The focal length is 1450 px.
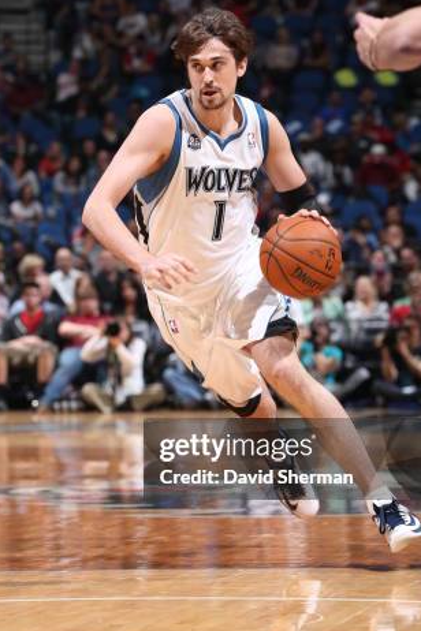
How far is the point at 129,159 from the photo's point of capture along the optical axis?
5.99 meters

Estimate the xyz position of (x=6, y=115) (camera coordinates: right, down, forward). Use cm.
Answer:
(-295, -289, 2099)

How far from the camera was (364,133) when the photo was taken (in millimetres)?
19902

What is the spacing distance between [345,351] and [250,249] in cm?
964

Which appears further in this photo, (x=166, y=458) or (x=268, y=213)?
(x=268, y=213)

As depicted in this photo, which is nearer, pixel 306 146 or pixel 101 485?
pixel 101 485

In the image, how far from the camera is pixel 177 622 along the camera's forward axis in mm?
4852

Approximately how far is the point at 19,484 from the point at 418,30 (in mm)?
5739

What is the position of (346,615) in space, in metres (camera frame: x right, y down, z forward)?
(0.46, 1.02, 4.91)

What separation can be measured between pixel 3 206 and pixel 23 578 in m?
13.2

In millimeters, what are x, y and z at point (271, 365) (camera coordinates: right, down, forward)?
(256, 210, 6101)

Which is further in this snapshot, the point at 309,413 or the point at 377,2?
the point at 377,2

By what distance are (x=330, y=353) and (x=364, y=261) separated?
6.32ft

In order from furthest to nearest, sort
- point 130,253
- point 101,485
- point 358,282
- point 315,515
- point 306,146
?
point 306,146, point 358,282, point 101,485, point 315,515, point 130,253

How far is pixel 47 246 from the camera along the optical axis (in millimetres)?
18046

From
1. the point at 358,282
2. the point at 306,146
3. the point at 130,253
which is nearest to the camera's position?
the point at 130,253

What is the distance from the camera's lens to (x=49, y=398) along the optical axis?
1584 cm

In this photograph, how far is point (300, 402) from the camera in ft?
19.6

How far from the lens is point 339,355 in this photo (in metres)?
15.7

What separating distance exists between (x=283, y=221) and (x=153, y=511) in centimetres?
226

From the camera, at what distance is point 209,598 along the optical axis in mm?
5278

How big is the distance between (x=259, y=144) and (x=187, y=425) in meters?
6.77

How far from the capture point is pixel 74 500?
8199mm
